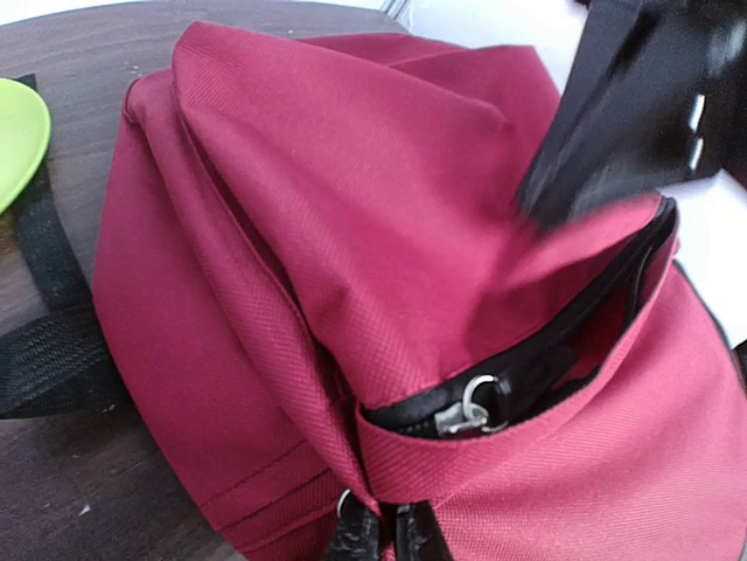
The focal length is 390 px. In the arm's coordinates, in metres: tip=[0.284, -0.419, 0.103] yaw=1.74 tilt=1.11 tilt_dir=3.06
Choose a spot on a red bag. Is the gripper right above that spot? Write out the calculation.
Red bag: pixel (335, 310)
Going straight down, the gripper lands at: (387, 496)
Error right in the picture ~ -0.026 m
Error up in the picture ~ 0.036 m
Picture right, in the arm's axes = (cos(yaw), sin(yaw)) = (cos(1.74), sin(1.74)) = (-0.168, 0.986)
Picture up, in the arm's axes = (-sin(yaw), cos(yaw)) = (-0.986, -0.168)
Move = error right * picture right + error up * picture up = -0.026 * (-0.168, 0.986) + 0.036 * (-0.986, -0.168) = (-0.031, -0.032) m
New position = tip + move = (0.284, -0.419) + (-0.031, -0.032) = (0.253, -0.451) m
Distance to move = sqrt((-0.031)**2 + (-0.032)**2) = 0.045 m
Lined up (within 0.02 m)? 0.045 >= 0.02, so no
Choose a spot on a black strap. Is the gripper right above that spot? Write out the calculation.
Black strap: pixel (58, 368)
Going straight down, the gripper lands at: (387, 496)
Error right in the picture ~ -0.112 m
Error up in the picture ~ 0.030 m
Picture right, in the arm's axes = (cos(yaw), sin(yaw)) = (cos(1.74), sin(1.74)) = (-0.168, 0.986)
Picture up, in the arm's axes = (-sin(yaw), cos(yaw)) = (-0.986, -0.168)
Move = error right * picture right + error up * picture up = -0.112 * (-0.168, 0.986) + 0.030 * (-0.986, -0.168) = (-0.011, -0.115) m
New position = tip + move = (0.284, -0.419) + (-0.011, -0.115) = (0.273, -0.534) m
Distance to move = sqrt((-0.011)**2 + (-0.115)**2) = 0.116 m
Lined up (within 0.02 m)? 0.116 >= 0.02, so no
